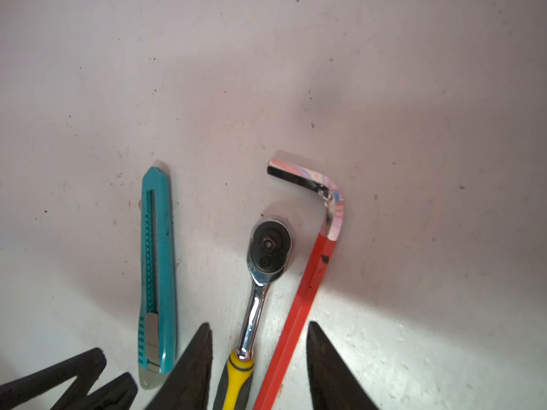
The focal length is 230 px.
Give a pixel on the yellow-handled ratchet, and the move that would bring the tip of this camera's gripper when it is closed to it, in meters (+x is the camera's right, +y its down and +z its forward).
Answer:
[270, 248], offset (0.006, -0.027, 0.035)

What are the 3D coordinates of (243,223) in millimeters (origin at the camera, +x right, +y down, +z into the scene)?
(-21, 12, 152)

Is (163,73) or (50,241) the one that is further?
(50,241)

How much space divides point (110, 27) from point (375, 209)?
0.260 meters

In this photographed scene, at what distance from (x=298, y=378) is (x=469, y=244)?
0.116 m

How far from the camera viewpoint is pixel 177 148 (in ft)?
0.556

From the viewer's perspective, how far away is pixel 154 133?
17.7cm

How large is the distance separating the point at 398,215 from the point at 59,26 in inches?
13.79

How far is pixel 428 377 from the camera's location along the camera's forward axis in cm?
12.1

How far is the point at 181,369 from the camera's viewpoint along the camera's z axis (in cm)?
6.7

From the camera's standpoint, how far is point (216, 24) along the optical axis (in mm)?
157

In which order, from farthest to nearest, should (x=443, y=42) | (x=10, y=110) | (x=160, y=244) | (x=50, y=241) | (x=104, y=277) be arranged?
(x=10, y=110) > (x=50, y=241) > (x=104, y=277) > (x=160, y=244) > (x=443, y=42)

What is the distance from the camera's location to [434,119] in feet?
0.388

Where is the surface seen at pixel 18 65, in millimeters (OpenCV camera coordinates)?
(-305, -157, 248)

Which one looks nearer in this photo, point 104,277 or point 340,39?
point 340,39

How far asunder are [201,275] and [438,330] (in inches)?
5.55

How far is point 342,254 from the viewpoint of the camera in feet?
0.436

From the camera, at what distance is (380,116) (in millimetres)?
126
